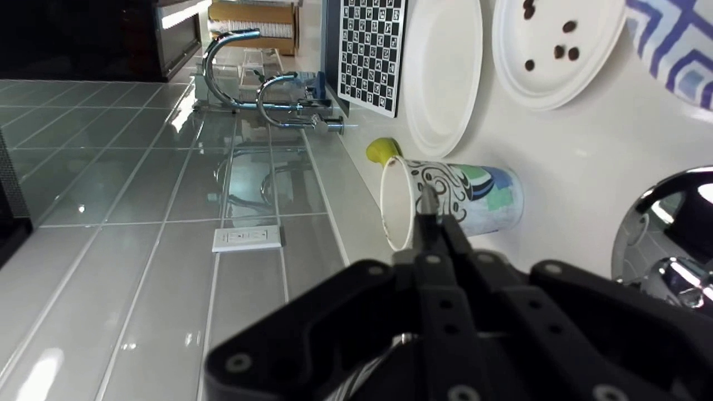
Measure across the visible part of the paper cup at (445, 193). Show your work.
Physical span ≈ 13.2 cm
Edge pixels: (380, 206), (517, 179)
Apparent span = √((517 - 380)² + (206 - 179)²) = 140 px
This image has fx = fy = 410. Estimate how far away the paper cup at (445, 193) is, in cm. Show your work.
Depth = focal length × physical span / apparent span = 410 × 13.2 / 140 = 38.7 cm
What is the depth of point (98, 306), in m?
0.559
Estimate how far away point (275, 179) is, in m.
0.951
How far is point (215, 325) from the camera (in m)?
0.540
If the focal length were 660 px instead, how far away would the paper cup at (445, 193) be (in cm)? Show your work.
Depth = focal length × physical span / apparent span = 660 × 13.2 / 140 = 62.2 cm
